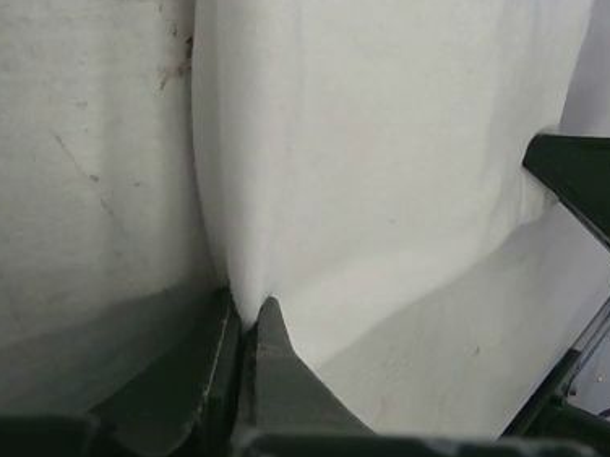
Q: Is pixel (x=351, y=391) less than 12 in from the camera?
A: Yes.
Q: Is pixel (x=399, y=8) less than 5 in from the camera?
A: No.
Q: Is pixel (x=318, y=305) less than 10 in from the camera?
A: Yes.
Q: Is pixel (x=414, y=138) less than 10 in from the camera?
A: Yes.
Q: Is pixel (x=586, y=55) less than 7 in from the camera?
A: No.
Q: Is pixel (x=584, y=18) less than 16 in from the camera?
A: Yes.
